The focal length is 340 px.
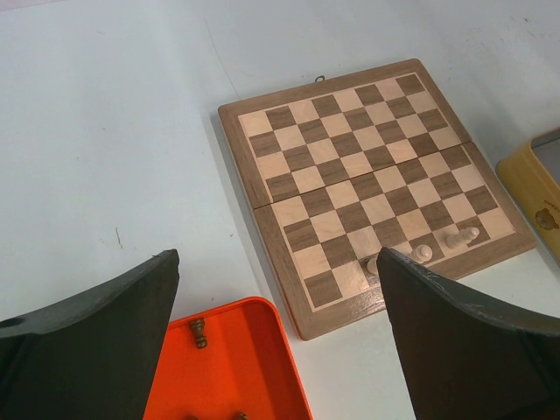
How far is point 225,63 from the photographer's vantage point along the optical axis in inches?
18.43

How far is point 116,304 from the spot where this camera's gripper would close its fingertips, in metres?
0.071

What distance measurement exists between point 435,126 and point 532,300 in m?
0.230

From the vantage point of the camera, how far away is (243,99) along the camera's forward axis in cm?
44.9

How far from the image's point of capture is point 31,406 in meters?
0.065

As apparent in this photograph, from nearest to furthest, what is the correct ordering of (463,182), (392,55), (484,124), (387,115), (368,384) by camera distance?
(368,384) → (463,182) → (387,115) → (484,124) → (392,55)

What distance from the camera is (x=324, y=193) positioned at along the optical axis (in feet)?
1.246

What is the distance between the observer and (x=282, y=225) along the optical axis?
36.2 cm

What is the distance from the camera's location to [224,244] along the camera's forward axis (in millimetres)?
375

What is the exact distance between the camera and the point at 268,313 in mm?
348

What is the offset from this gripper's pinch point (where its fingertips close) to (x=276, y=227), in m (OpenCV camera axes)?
(-0.005, -0.002, 0.212)

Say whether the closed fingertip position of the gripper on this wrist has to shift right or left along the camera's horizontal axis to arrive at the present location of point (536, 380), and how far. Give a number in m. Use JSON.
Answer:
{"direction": "right", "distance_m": 0.046}

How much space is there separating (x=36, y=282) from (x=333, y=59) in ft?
1.504

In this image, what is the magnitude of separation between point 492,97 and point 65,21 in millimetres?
612

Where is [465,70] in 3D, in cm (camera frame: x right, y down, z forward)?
(27.1, -21.0, 50.1)

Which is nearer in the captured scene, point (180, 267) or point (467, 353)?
point (467, 353)

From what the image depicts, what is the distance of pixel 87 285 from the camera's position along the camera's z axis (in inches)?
13.69

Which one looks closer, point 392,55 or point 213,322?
point 213,322

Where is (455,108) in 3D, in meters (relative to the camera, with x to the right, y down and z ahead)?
(0.240, -0.144, 0.473)

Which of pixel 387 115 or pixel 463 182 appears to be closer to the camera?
pixel 463 182

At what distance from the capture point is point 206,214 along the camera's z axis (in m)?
0.386

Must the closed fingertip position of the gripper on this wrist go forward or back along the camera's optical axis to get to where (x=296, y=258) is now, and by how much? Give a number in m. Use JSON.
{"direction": "forward", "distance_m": 0.201}

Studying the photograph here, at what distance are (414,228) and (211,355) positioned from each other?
249mm

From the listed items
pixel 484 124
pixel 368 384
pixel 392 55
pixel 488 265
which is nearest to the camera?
pixel 368 384

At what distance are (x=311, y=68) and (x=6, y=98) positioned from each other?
0.390 m

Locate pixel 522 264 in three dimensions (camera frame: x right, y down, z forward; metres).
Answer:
(0.279, 0.061, 0.394)

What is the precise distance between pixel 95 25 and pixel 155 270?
1.637ft
